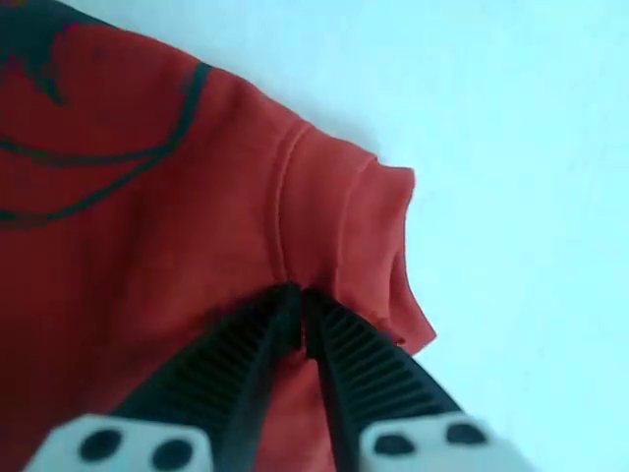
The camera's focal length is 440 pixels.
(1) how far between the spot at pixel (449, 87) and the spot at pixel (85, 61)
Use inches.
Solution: That's roughly 4.1 in.
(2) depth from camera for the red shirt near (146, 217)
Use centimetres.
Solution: 12.4 cm, roughly.
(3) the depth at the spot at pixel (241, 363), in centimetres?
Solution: 9.7 cm, roughly.
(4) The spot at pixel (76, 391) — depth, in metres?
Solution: Estimated at 0.129 m.
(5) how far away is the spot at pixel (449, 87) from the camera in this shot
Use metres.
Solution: 0.139 m, roughly.
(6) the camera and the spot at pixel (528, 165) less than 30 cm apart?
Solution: Yes.
